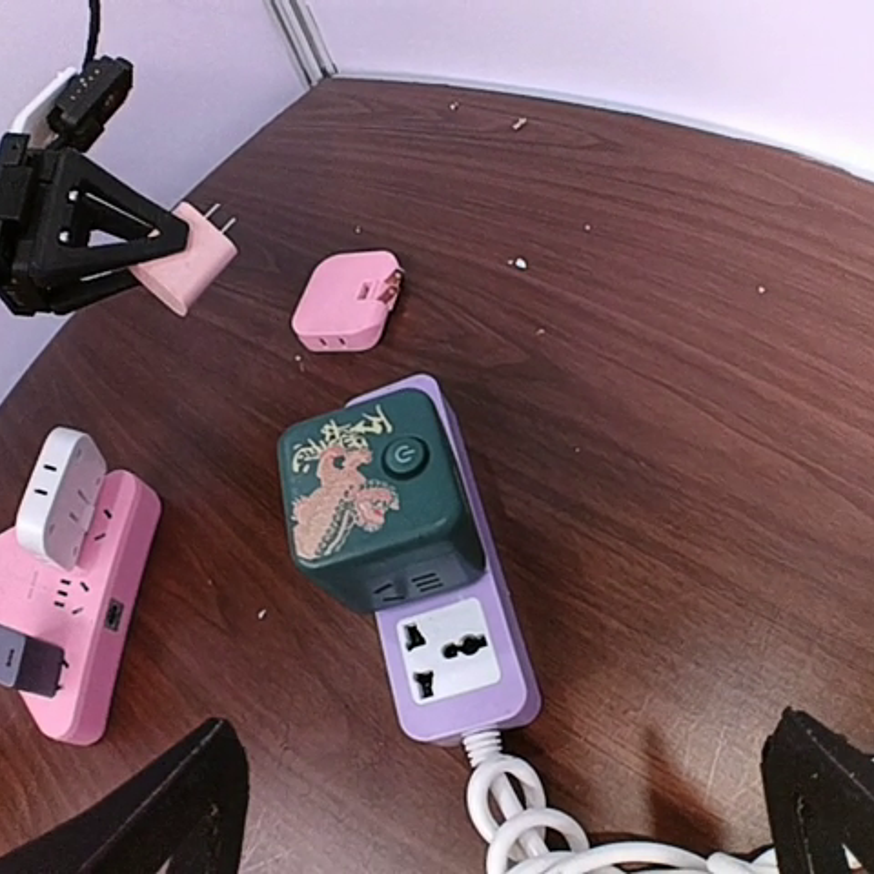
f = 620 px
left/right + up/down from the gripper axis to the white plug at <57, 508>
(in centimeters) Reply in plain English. To center the white plug at <57, 508> on the tool axis, the gripper moves 21 centimeters left and 4 centimeters down.
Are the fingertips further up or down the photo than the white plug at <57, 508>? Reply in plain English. In the photo, the fingertips appear further down.
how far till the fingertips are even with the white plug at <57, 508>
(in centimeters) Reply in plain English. The approach-axis offset between the TCP and the white plug at <57, 508> is 14 centimeters.
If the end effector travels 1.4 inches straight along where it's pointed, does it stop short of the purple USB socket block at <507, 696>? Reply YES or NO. YES.
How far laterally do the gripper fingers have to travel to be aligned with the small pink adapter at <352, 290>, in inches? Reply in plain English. The lateral move that lines the hand up with the small pink adapter at <352, 290> is 3 inches left.
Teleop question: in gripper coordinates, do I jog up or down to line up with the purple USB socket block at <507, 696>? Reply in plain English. In the end effector's frame, pointing straight at the purple USB socket block at <507, 696> requires the gripper to move down.
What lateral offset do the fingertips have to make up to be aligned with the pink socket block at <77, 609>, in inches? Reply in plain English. To line the gripper up with the pink socket block at <77, 609>, it needs to move 9 inches left.
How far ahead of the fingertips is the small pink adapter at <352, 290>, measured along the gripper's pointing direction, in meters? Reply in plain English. The forward offset of the small pink adapter at <352, 290> from the gripper's fingertips along the tool axis is 0.29 meters.
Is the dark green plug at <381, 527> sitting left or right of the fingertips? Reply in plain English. Relative to the end effector, the dark green plug at <381, 527> falls on the left.
